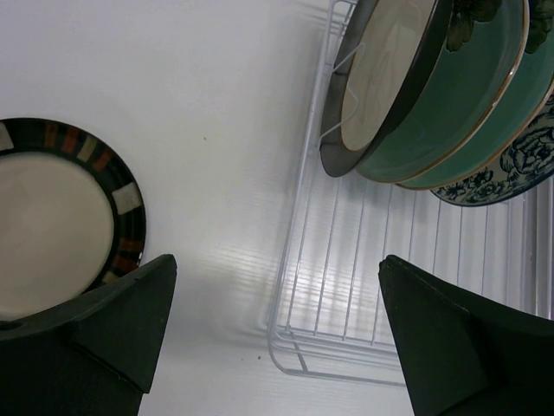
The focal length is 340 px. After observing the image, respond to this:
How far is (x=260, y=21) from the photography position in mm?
422

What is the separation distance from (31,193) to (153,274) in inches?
11.57

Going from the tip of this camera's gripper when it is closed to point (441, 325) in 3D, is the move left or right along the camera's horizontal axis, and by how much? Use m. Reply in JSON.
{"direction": "right", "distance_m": 0.046}

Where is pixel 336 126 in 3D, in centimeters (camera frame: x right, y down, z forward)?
(5.4, -8.7, 34.7)

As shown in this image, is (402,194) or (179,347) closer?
(179,347)

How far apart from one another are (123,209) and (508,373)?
0.338 meters

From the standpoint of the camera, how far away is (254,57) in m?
0.410

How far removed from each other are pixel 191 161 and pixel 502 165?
301 mm

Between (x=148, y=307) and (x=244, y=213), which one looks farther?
(x=244, y=213)

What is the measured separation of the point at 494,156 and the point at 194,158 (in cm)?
28.3

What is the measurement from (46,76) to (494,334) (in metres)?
0.455

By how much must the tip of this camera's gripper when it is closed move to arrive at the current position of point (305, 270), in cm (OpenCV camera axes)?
(2.7, 4.2, 22.0)

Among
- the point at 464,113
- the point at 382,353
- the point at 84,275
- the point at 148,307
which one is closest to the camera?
the point at 148,307

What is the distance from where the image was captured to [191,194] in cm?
36.5

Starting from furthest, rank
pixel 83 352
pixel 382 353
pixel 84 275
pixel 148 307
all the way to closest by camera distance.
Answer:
1. pixel 382 353
2. pixel 84 275
3. pixel 148 307
4. pixel 83 352

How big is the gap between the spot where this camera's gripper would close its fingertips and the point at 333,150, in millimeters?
206

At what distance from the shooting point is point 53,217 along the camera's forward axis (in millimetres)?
331

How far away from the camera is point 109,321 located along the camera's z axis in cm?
9.0

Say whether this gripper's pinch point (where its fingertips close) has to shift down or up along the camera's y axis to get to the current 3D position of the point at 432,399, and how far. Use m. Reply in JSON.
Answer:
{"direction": "down", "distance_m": 0.033}

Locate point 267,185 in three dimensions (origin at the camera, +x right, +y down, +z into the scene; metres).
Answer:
(-0.018, -0.029, 0.381)

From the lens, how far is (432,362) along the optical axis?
0.098 metres

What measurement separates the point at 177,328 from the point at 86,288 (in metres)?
0.095

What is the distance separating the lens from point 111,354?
91 millimetres

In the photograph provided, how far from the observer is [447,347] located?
9.0 cm

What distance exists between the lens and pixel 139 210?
0.331 metres

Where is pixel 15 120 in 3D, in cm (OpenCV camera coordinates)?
(-26.1, -9.0, 32.7)

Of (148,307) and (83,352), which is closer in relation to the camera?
(83,352)
